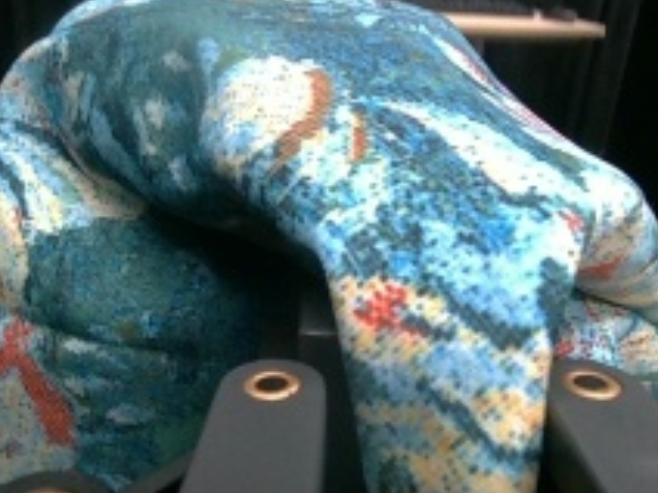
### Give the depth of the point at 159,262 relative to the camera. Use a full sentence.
From where the picture was taken, the point at 159,262 is about 11.0 centimeters away.

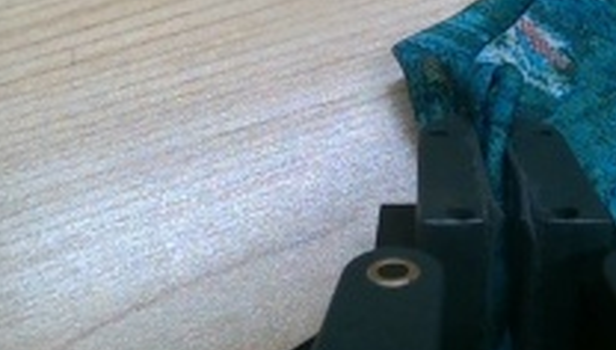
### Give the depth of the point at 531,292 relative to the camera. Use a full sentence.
From where the picture was taken, the point at 531,292 is about 7.4 centimeters away.

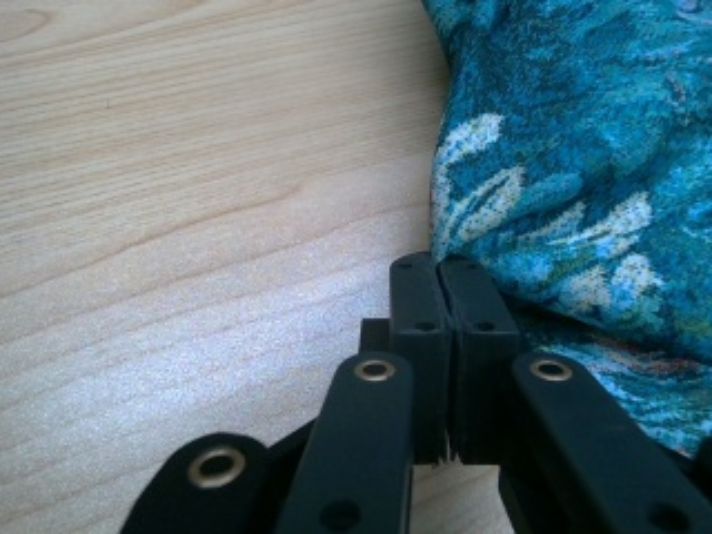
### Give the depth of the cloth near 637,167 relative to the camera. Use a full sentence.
From where the picture was taken, the cloth near 637,167 is about 8.9 centimeters away.

